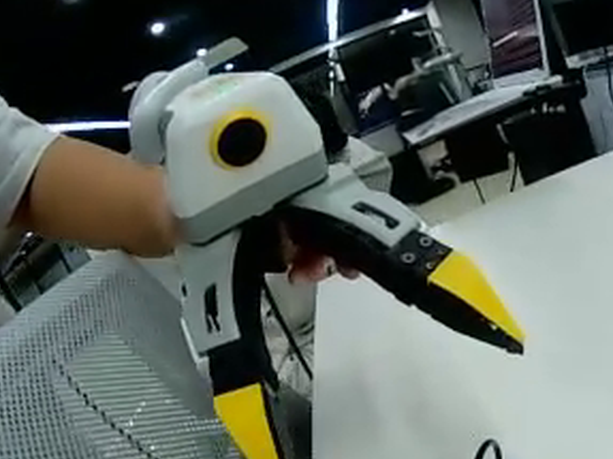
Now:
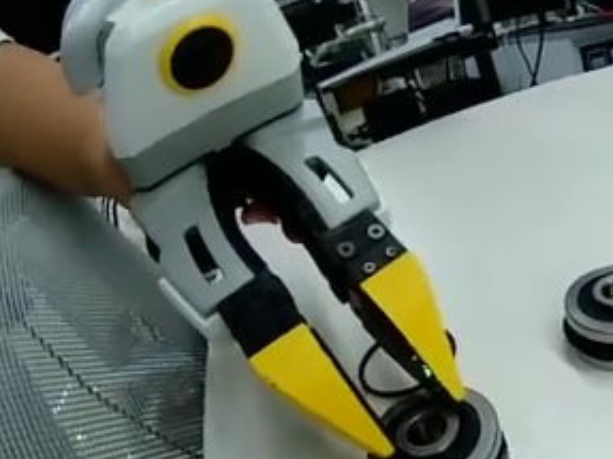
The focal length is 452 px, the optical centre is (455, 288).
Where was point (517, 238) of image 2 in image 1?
out of view
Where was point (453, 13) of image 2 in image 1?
[541, 64]
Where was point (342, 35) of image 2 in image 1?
[420, 68]
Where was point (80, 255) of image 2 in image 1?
[166, 372]
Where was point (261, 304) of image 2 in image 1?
moved
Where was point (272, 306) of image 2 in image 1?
moved
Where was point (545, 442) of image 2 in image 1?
out of view
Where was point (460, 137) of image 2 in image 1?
[561, 211]
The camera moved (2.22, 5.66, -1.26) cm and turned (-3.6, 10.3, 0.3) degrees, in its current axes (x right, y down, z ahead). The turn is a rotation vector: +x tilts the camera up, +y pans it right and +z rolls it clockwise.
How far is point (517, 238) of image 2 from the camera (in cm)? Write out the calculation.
Match in image 1: out of view, so can't triangulate
Depth ≈ 25.3 cm
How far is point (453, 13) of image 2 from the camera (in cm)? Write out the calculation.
Match in image 1: (541, 64)
Lens distortion: too large to triangulate
Depth ≈ 63.6 cm
